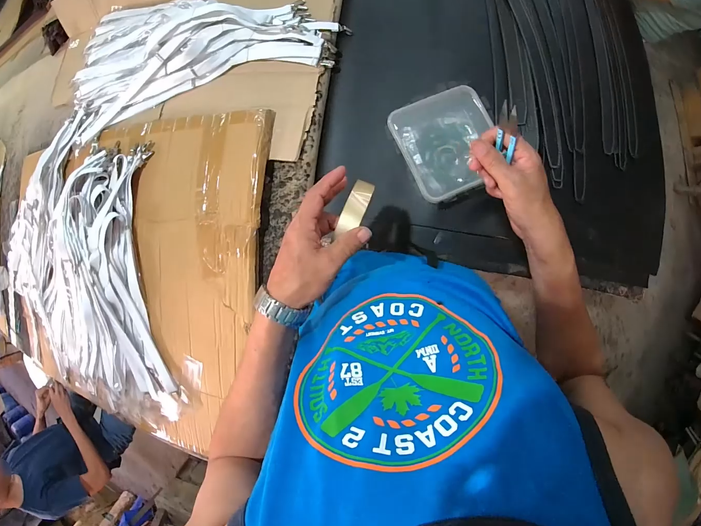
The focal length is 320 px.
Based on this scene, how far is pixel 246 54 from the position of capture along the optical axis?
49.4 cm

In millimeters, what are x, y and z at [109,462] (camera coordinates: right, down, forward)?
(-873, 726, 736)

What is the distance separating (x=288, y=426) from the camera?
0.232 metres

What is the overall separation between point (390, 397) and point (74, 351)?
84.8cm

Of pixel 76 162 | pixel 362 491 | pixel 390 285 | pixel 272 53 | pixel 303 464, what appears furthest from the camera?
pixel 76 162

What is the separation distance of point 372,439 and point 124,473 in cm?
284.7

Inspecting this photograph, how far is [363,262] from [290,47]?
0.419 metres

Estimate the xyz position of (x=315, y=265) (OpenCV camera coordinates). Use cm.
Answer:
(-3.5, 0.3, 31.6)

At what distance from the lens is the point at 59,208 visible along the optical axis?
465 mm

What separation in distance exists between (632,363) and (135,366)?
2.173 meters

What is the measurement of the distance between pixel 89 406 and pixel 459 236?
51.96 inches

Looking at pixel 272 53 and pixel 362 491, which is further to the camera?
pixel 272 53

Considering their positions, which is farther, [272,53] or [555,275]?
[272,53]

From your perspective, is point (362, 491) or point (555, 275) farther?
point (555, 275)

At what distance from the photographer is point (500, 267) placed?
1.740 feet

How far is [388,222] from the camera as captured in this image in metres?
0.545

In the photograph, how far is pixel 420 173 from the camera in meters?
0.489

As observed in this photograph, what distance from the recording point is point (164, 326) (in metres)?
0.584

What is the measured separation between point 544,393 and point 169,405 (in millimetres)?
728

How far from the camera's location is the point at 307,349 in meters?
0.338

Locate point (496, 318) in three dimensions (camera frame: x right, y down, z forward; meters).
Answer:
(0.158, 0.058, 0.315)

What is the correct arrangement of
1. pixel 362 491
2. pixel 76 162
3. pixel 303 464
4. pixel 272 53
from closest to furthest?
pixel 362 491 < pixel 303 464 < pixel 272 53 < pixel 76 162

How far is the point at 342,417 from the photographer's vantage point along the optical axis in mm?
224
